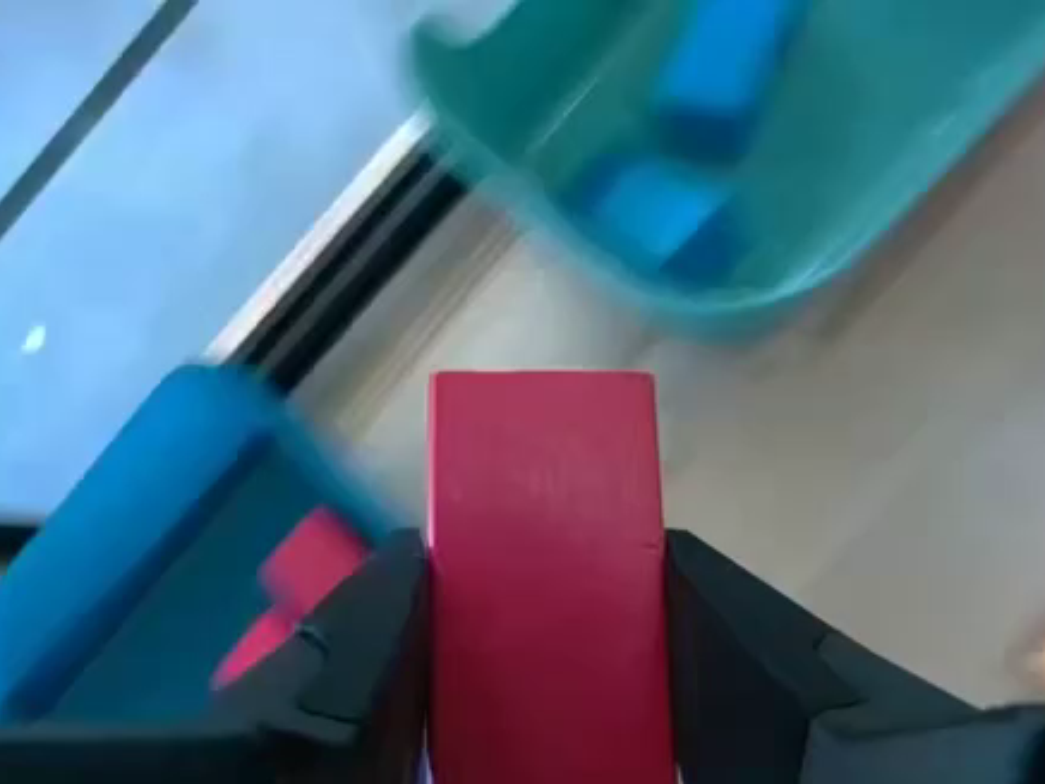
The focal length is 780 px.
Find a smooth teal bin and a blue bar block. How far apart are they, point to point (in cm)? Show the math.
Smooth teal bin: at (907, 70), depth ≈ 25.2 cm
Blue bar block: at (725, 61), depth ≈ 24.0 cm
Offset in the image plane ≈ 6.4 cm
Depth offset = 25.2 - 24.0 = 1.2 cm
Straight-line distance = sqrt(offset in the image plane^2 + depth offset^2) = sqrt(6.4^2 + 1.2^2) = 6.5 cm
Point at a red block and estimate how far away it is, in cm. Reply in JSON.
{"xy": [550, 670], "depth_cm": 9.0}
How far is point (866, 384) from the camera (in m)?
0.242
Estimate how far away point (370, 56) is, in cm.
117.3
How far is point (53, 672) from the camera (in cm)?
30.1
